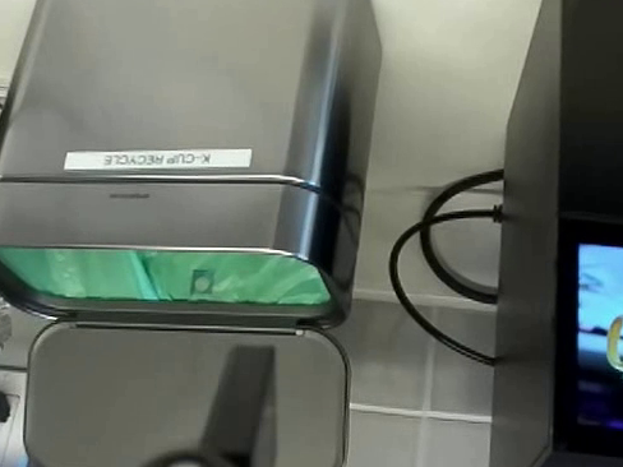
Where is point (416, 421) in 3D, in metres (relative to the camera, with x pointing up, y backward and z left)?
(-0.159, -0.779, -0.089)

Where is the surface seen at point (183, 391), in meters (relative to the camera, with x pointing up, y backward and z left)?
(-0.107, -0.635, 0.087)

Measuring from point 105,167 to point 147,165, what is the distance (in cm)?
2.7

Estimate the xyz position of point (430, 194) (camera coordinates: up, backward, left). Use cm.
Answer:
(3.5, -85.4, -10.9)

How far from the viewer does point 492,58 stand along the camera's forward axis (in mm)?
692

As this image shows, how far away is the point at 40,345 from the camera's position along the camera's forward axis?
0.661 meters

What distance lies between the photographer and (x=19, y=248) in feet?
1.872

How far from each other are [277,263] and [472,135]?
28.4 cm

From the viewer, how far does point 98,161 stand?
586 millimetres

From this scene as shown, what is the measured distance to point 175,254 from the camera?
55.7 centimetres

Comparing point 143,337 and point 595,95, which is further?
point 143,337

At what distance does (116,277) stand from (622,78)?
32.5 cm

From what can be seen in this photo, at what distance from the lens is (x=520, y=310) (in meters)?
0.559

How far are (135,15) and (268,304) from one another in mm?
217

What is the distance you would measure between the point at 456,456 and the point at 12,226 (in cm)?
40.3

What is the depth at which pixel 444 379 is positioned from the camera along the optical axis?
795 millimetres

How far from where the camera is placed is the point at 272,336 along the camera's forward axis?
0.624 meters

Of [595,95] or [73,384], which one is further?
[73,384]

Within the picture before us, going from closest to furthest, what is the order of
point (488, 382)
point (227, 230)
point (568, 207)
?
point (568, 207) → point (227, 230) → point (488, 382)

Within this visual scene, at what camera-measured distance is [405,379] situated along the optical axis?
79.6 cm

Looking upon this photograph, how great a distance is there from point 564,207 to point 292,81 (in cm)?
20.5

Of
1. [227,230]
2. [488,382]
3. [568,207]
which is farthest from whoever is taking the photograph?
[488,382]
